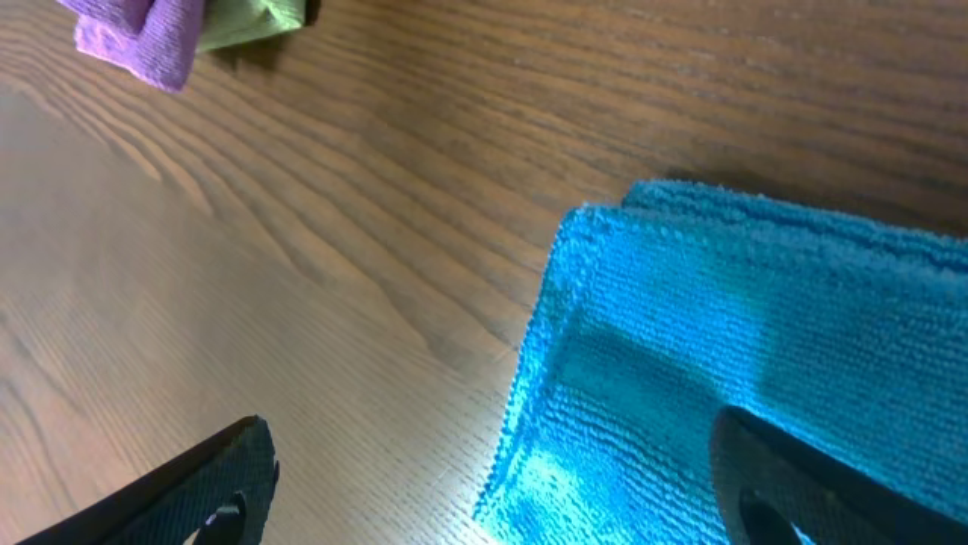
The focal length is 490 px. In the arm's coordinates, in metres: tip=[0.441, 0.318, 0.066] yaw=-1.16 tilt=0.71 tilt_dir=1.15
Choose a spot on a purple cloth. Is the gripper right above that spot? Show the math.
Purple cloth: at (153, 50)
Where the gripper would land: (547, 416)
Error right in the image: about -0.172 m
Error up in the image: about 0.135 m
Image right, in the arm's axes = (cos(yaw), sin(yaw)) = (cos(-1.16), sin(-1.16)) = (0.399, -0.917)
Image up, in the arm's axes = (-sin(yaw), cos(yaw)) = (0.917, 0.399)
Move = error right * image right + error up * image up = -0.172 * (0.399, -0.917) + 0.135 * (0.917, 0.399) = (0.055, 0.212) m
New position = tip + move = (0.441, 0.318) + (0.055, 0.212) = (0.496, 0.530) m
Length of the move = sqrt(0.055^2 + 0.212^2) = 0.219 m
Lined up (within 0.02 m)? 0.219 >= 0.02, so no
